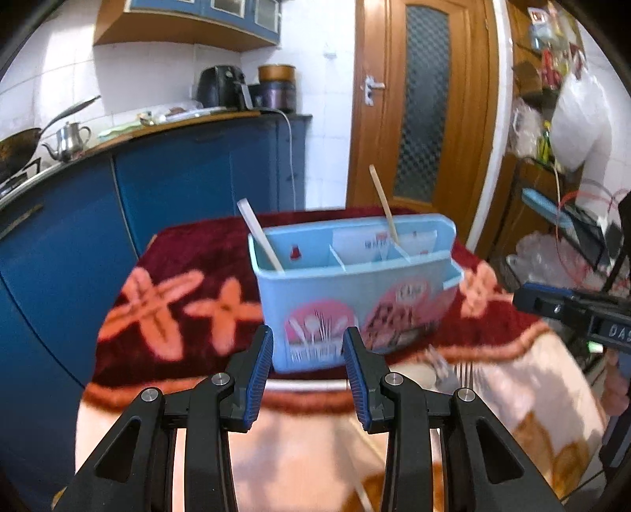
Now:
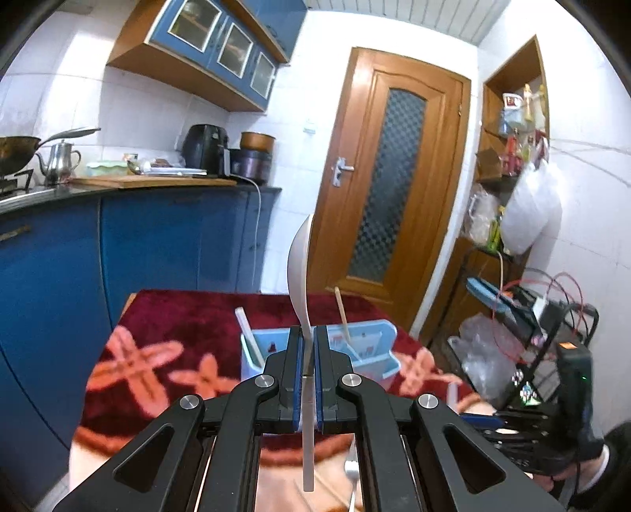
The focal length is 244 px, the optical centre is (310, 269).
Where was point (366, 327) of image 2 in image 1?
[417, 223]
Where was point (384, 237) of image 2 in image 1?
[427, 154]
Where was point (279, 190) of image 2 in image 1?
[309, 117]
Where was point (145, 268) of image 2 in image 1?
[174, 212]
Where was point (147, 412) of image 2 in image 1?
[157, 354]
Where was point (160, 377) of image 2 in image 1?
[174, 312]
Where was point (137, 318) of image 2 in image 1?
[157, 256]
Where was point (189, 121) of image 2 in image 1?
[199, 70]
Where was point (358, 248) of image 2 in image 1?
[401, 168]
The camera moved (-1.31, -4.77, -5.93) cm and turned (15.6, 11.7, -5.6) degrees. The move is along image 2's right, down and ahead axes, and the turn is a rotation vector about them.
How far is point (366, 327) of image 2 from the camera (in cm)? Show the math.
Match in image 1: (417, 223)
Lens distortion: too large to triangulate
Depth by eye ≈ 29.9 cm
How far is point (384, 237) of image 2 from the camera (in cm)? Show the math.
Match in image 1: (427, 154)
Lens distortion: too large to triangulate
Depth by eye ≈ 147.9 cm
